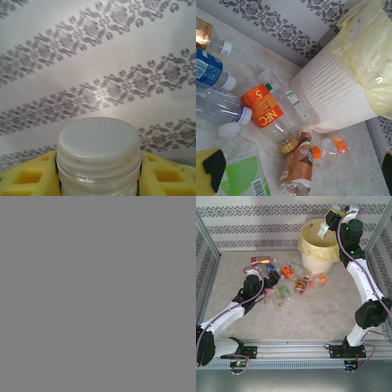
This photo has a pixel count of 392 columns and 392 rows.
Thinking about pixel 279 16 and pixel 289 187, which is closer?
pixel 289 187

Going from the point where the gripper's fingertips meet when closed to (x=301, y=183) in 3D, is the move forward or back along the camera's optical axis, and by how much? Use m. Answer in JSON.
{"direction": "forward", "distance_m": 0.184}

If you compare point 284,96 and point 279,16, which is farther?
point 279,16

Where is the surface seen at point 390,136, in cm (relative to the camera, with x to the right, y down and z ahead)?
(44.5, 17.6, 71.1)

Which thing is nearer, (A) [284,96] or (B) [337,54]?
(B) [337,54]

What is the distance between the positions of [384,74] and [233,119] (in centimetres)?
27.9

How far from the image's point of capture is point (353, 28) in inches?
12.91

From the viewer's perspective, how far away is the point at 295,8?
0.436 m

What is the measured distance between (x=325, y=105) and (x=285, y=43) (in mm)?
264

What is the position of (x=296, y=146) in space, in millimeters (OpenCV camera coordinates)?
(5, 104, 342)

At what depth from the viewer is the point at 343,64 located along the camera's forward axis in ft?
1.043

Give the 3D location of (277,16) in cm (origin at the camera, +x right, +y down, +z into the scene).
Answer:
(-4.5, -22.8, 45.0)

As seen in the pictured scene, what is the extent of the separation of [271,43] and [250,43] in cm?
7.6

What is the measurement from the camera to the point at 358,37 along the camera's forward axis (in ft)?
1.009

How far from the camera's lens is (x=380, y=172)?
60.7 centimetres

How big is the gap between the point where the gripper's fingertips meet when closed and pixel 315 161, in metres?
0.349

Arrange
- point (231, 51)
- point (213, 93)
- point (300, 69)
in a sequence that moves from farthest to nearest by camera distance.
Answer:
point (300, 69) > point (231, 51) > point (213, 93)

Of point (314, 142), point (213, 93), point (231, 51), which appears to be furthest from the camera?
point (314, 142)

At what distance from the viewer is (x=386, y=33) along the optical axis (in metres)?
0.269

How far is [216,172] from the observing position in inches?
3.47

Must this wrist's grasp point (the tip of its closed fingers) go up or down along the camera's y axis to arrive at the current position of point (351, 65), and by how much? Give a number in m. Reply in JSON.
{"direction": "up", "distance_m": 0.098}

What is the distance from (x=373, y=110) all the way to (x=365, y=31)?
0.517ft

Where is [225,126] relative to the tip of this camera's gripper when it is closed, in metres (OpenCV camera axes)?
(-0.115, 0.011, 0.171)

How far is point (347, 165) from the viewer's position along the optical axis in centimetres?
49.2

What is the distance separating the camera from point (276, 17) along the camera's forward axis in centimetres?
45.3

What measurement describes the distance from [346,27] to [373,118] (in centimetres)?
59.8

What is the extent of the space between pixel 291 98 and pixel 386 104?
7.85 inches
